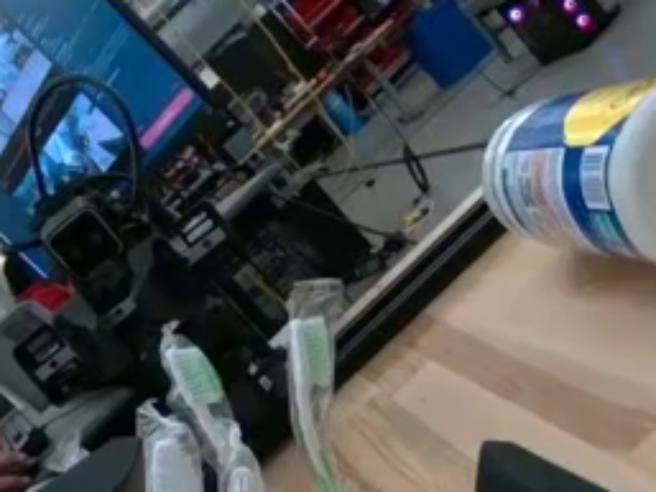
Comparing how far the surface at (519,80) and the surface at (271,432) are from the camera, the nearer is the surface at (271,432).
The estimated distance from the surface at (271,432) to the surface at (190,87) is 22.1 in.
Looking through the camera, the surface at (190,87) is about 44.6 in away.
The distance separating the surface at (519,80) and the surface at (407,391) is roughly 195.0 in.
Looking through the camera, the surface at (534,215) is about 22.7 in away.
From the look of it, the surface at (516,19) is 210.5 in from the camera.
From where the picture was taken, the surface at (407,391) is about 25.7 in away.
